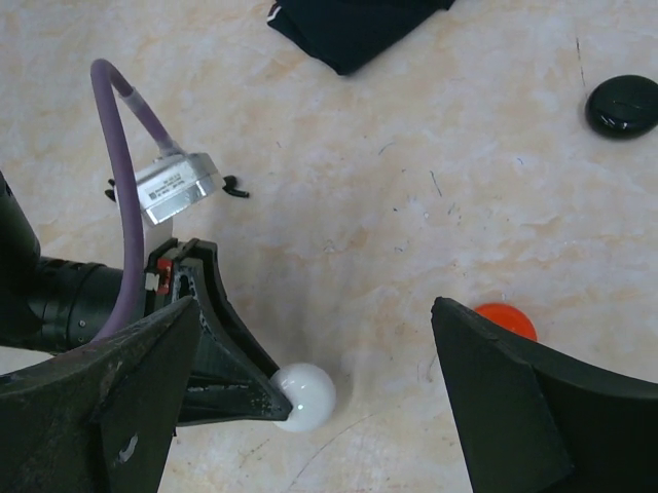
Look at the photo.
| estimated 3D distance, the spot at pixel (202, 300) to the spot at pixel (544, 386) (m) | 0.191 |
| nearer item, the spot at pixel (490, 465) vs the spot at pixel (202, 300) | spot at pixel (490, 465) |
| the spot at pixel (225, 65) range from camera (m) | 0.432 |
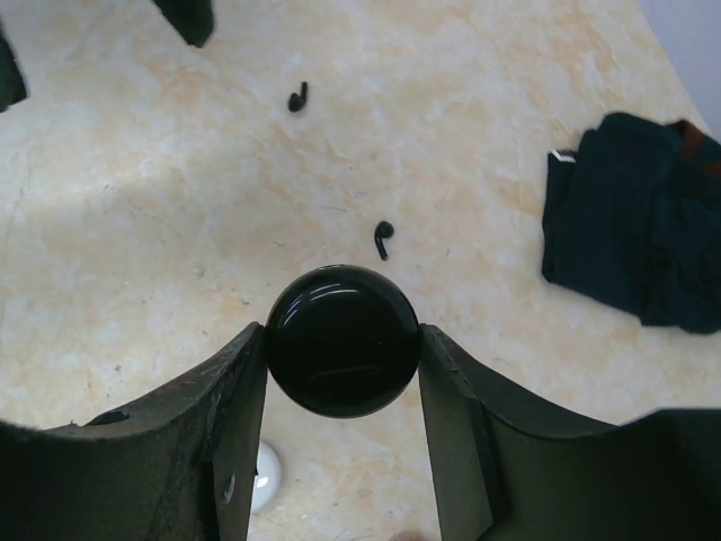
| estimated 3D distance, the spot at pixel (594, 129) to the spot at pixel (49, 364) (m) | 0.497 |
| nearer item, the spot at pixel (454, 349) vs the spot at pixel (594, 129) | spot at pixel (454, 349) |
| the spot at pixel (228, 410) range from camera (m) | 0.093 |
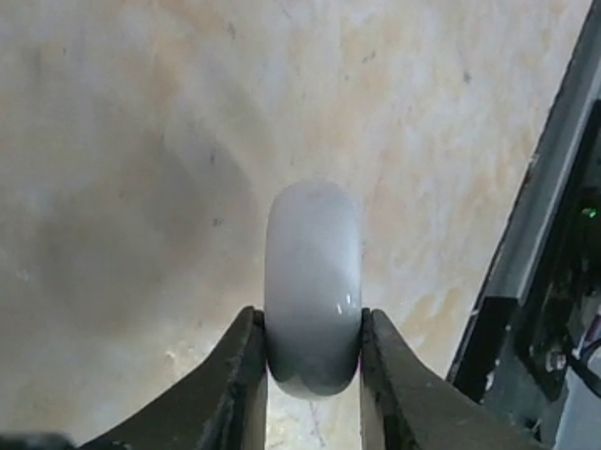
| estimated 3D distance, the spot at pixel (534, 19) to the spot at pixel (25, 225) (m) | 0.298 |
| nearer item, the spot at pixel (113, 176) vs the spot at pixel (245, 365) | spot at pixel (245, 365) |
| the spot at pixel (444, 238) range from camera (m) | 0.280 |
